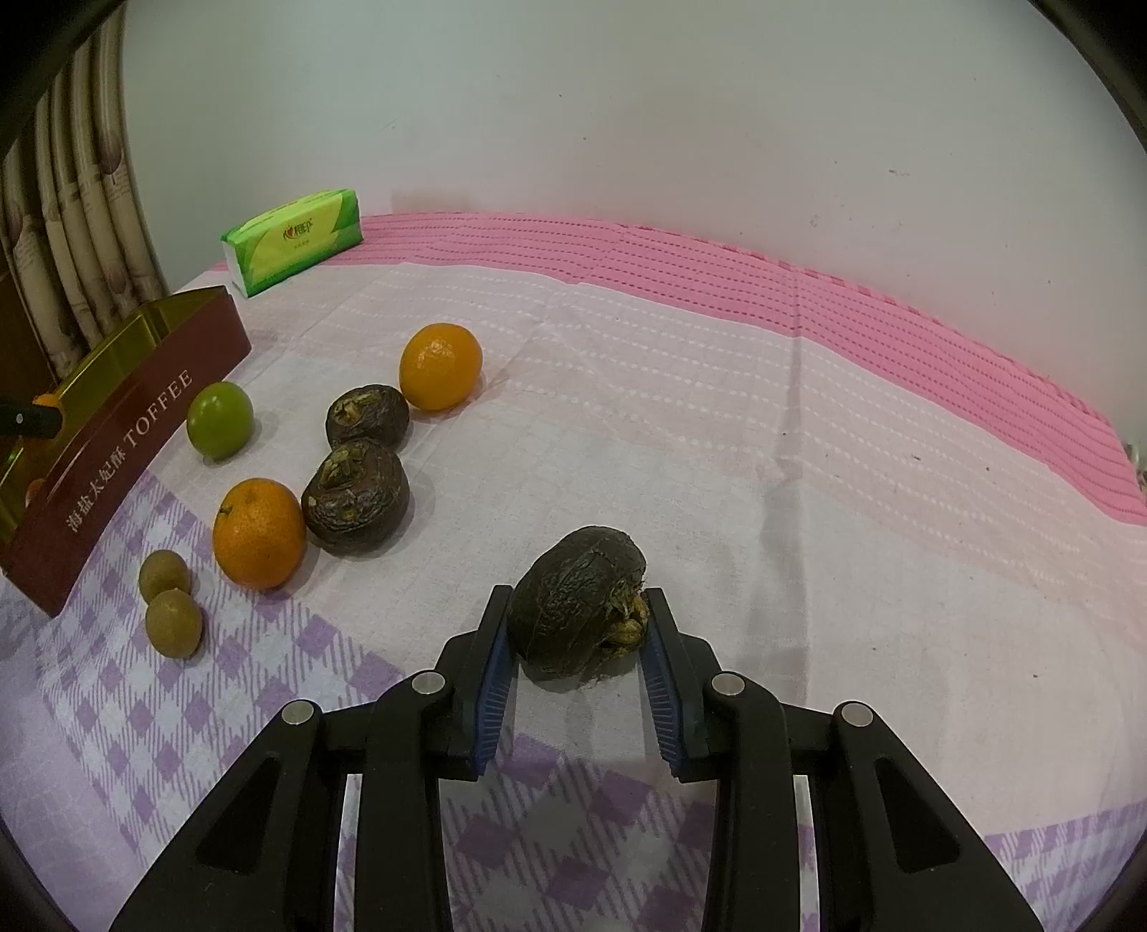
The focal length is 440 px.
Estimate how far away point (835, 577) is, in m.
0.136
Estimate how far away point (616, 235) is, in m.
0.340
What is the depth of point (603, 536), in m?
0.108
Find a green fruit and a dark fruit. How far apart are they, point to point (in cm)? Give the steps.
Green fruit: at (221, 416), depth ≈ 15.4 cm
Dark fruit: at (575, 609), depth ≈ 9.7 cm
Gap in the image plane ≈ 17.3 cm
Depth gap = 15.4 - 9.7 = 5.7 cm
Distance = √(gap in the image plane² + depth gap²) = √(17.3² + 5.7²) = 18.2 cm
